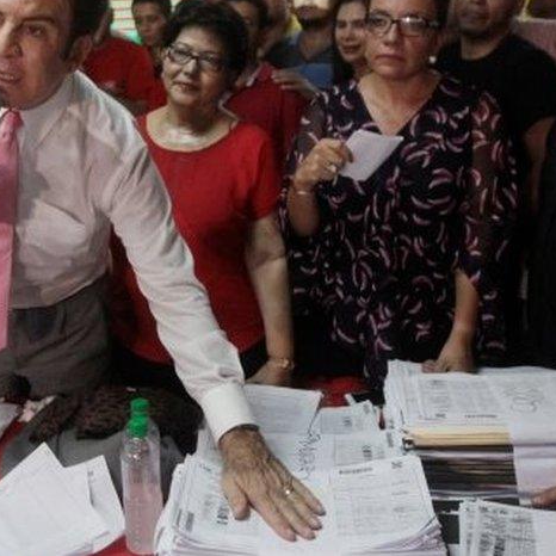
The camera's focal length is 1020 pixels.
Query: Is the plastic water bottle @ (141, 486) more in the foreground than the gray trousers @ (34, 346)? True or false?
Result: true
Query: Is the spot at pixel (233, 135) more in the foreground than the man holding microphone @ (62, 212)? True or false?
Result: false
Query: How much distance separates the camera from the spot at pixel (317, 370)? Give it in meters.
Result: 2.14 metres, roughly.
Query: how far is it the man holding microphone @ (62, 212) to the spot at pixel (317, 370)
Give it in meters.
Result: ~0.71 metres
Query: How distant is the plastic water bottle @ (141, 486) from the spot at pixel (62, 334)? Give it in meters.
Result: Straight line: 0.45 metres.
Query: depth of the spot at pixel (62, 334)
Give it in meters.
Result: It's roughly 1.95 metres from the lens.
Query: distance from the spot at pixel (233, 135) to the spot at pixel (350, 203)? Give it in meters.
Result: Roughly 0.28 metres.
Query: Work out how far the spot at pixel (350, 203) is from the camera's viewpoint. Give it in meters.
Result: The depth is 2.03 metres.
